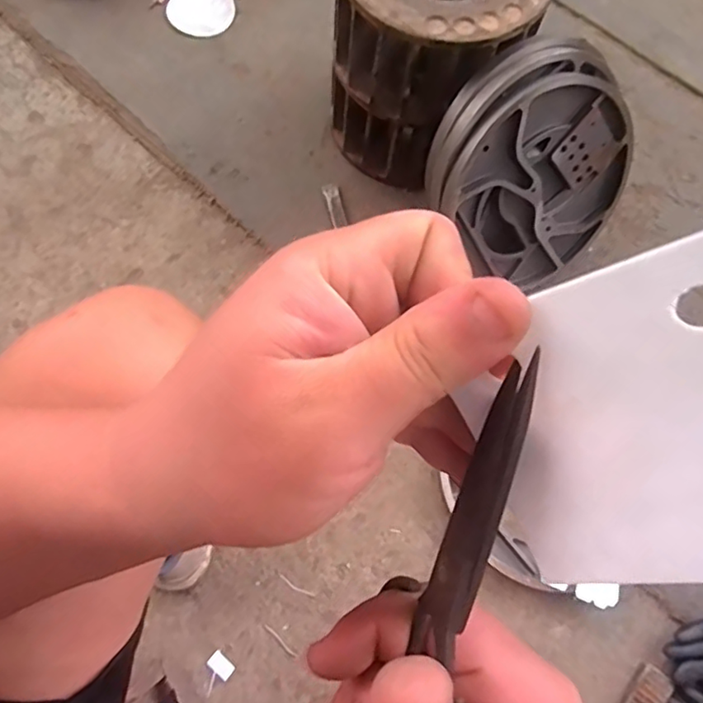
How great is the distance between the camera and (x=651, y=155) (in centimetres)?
108.5

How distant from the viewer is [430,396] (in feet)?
0.522

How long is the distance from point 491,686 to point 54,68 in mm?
1232

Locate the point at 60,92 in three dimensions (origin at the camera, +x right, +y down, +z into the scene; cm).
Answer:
(-54.8, -48.9, 103.4)

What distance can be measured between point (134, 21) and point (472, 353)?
4.079 ft

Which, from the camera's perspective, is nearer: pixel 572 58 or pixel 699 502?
pixel 699 502

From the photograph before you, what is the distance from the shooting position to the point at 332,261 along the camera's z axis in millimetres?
165

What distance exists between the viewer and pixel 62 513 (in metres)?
0.188

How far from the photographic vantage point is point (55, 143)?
1.010 metres

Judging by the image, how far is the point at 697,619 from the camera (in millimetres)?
842

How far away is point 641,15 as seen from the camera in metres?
1.204

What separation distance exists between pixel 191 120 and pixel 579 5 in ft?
2.759

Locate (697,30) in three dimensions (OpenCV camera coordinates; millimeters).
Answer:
(717, -668, 1203)

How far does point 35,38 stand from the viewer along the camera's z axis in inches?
41.92

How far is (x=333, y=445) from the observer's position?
0.153 m

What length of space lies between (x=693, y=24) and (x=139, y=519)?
1.487 m

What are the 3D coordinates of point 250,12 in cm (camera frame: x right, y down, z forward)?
(-20.4, -68.2, 111.7)

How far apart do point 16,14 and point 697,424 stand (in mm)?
1378

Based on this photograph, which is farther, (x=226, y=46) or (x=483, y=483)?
(x=226, y=46)

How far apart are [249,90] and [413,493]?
79.3cm

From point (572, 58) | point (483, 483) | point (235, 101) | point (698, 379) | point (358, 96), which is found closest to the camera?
point (698, 379)

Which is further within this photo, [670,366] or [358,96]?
[358,96]

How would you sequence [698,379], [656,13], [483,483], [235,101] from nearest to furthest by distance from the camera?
[698,379] < [483,483] < [235,101] < [656,13]
